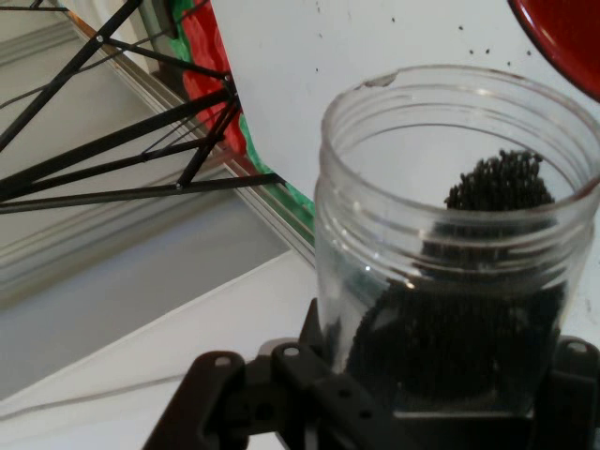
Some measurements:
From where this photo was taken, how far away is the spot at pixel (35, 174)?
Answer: Relative to the camera, the spot at pixel (35, 174) sits at a depth of 80.8 cm.
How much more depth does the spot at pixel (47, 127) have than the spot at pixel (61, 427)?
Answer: Behind the spot at pixel (61, 427), at a greater camera distance, sits the spot at pixel (47, 127), by 85.3 cm.
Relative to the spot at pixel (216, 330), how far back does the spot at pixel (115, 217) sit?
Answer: The depth of the spot at pixel (115, 217) minus the depth of the spot at pixel (216, 330) comes out to 19.9 cm.
